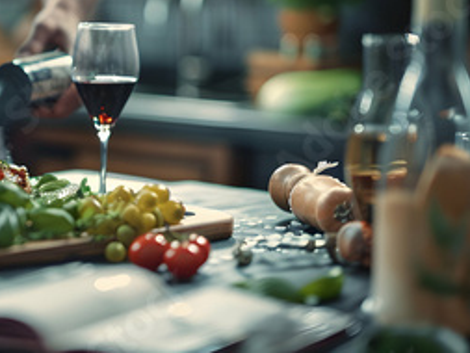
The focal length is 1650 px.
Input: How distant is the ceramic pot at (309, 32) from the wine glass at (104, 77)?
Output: around 1.47 m
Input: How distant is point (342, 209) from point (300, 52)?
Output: around 1.57 m
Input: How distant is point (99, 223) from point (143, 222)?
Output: around 0.04 m
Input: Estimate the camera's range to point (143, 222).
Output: around 1.43 m
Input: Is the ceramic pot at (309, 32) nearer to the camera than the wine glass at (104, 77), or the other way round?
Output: the wine glass
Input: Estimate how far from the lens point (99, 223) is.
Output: around 1.43 m
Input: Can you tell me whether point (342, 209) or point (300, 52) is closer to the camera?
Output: point (342, 209)
